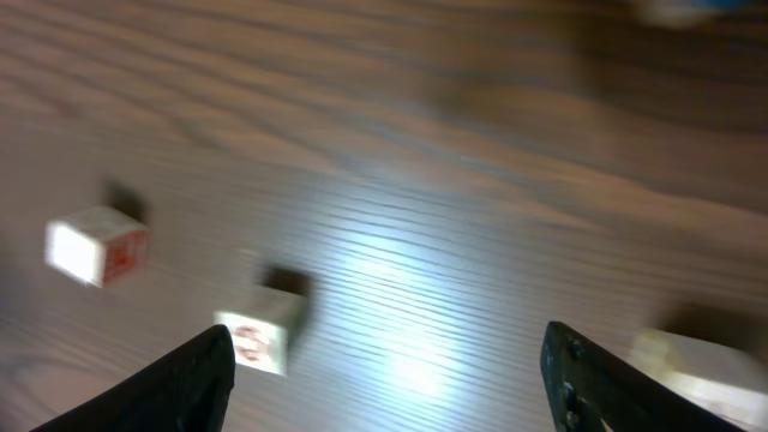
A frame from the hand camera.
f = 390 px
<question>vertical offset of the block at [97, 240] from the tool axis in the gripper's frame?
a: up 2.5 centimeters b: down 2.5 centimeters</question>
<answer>b</answer>
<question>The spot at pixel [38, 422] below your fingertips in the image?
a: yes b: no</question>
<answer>a</answer>
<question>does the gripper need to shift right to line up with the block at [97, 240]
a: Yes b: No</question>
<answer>b</answer>
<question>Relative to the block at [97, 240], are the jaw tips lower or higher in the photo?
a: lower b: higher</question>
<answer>a</answer>
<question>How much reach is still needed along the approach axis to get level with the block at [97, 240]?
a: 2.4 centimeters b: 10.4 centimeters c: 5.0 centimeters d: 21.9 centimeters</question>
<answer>b</answer>
